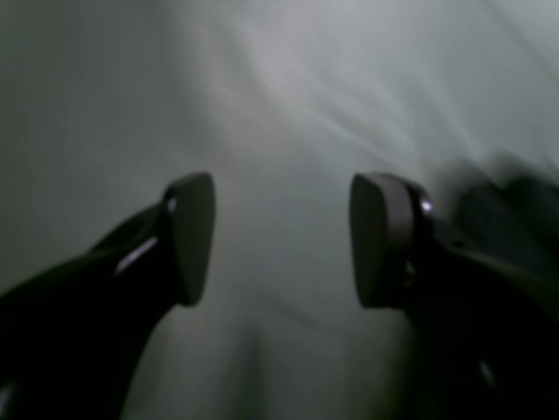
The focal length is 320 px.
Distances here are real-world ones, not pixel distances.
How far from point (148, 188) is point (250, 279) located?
0.266ft

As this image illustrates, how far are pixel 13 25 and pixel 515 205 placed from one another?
0.370 m

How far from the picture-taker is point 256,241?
197 millimetres

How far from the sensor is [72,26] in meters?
0.200

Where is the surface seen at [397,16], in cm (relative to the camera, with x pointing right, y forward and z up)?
(9.8, 26.0, 16.0)

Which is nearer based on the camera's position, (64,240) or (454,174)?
(64,240)

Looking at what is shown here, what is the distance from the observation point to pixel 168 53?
0.688 feet

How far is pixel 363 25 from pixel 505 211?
7.22 inches

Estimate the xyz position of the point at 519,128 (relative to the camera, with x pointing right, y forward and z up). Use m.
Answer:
(0.207, 0.267, 0.071)

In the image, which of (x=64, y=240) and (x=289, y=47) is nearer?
(x=64, y=240)

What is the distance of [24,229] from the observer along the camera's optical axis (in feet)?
0.554

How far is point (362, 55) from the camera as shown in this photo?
244mm

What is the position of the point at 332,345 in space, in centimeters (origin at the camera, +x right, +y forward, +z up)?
(3.3, 19.5, -8.4)

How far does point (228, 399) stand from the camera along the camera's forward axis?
175 millimetres

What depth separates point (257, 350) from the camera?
18.4 cm

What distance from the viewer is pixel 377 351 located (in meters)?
0.201

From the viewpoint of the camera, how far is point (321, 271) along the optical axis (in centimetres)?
20.3

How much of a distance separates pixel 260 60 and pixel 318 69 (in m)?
0.043

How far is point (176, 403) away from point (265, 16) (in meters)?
0.257

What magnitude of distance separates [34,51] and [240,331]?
8.12 inches
